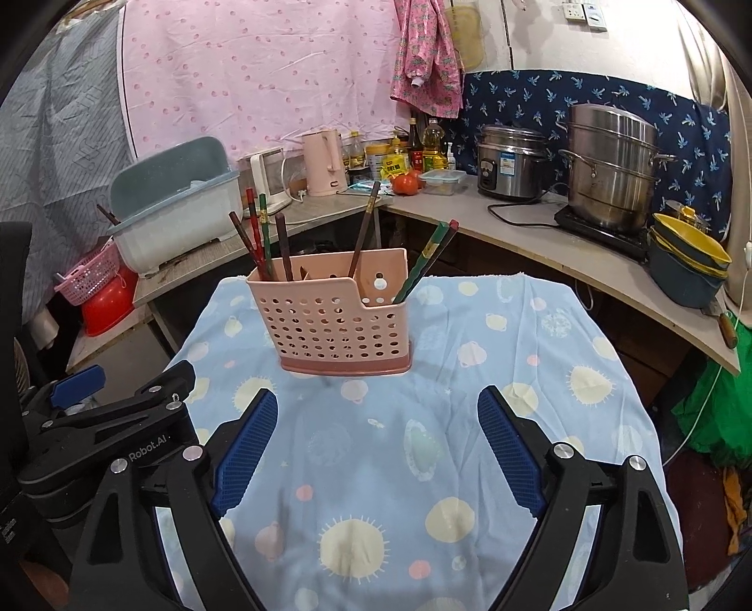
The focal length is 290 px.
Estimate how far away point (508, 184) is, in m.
0.83
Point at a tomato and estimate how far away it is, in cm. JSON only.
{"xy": [403, 185], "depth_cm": 95.6}
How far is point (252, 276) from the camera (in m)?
0.33
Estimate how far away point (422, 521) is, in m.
0.22
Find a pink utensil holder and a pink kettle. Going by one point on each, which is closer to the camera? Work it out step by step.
Pink utensil holder: at (330, 323), depth ≈ 33.6 cm
Pink kettle: at (322, 147), depth ≈ 87.2 cm
Comparison: 33.6 < 87.2
Closer: pink utensil holder
